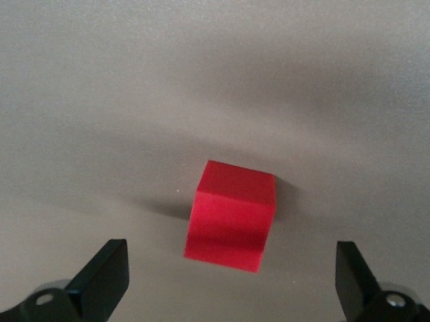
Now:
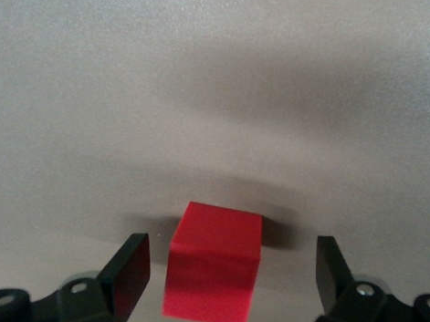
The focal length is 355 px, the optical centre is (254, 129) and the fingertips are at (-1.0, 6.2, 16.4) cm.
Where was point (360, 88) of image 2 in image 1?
[362, 81]
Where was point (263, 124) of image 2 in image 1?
[269, 109]
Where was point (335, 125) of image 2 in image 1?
[339, 114]
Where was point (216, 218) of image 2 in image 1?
[233, 175]
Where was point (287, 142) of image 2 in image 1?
[293, 125]
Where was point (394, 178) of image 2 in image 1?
[394, 161]
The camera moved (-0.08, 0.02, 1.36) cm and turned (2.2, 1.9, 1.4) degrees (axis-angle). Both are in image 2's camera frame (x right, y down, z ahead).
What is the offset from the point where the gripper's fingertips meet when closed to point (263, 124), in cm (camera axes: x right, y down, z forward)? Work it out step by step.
In image 1: (269, 109)
Lens distortion: small
Without the rotation = (269, 109) rotated by (-2.2, -1.9, -1.4) degrees = (257, 122)
Shift in x = 257 − 263 = -6 px, too small to triangulate
Estimated depth ≈ 15.2 cm
Right of the camera = (x − centre x) × depth / focal length = (263 − 254) × 15.2 / 355 = 0.4 cm
Down from the camera = (y − centre y) × depth / focal length = (124 − 129) × 15.2 / 355 = -0.2 cm
From the fingertips = (right, down, depth) − fingertips = (0.4, -0.2, 15.2) − (-1.0, 6.2, 16.4) = (1.4, -6.4, -1.2) cm
Between the fingers? no
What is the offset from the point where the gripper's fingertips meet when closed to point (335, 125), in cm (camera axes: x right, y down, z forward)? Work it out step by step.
In image 1: (339, 114)
Lens distortion: small
Without the rotation = (339, 114) rotated by (-2.2, -1.9, -1.4) degrees = (326, 126)
Shift in x = 326 − 335 = -9 px, too small to triangulate
Estimated depth ≈ 15.1 cm
Right of the camera = (x − centre x) × depth / focal length = (335 − 254) × 15.1 / 355 = 3.4 cm
Down from the camera = (y − centre y) × depth / focal length = (125 − 129) × 15.1 / 355 = -0.2 cm
From the fingertips = (right, down, depth) − fingertips = (3.4, -0.2, 15.1) − (-1.0, 6.2, 16.4) = (4.4, -6.4, -1.3) cm
Between the fingers? no
